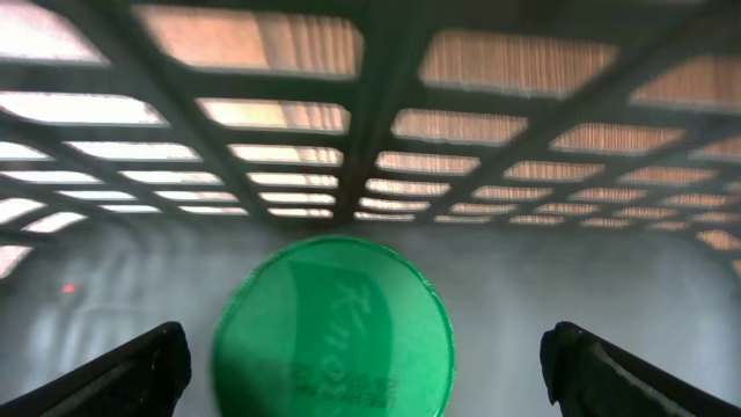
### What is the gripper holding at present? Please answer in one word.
Nothing

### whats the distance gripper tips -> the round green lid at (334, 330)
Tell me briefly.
Close to 1.5 cm.

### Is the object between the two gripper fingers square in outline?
No, the object between the gripper fingers is round in outline.

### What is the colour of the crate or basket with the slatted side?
The slatted crate or basket is black or dark grey.

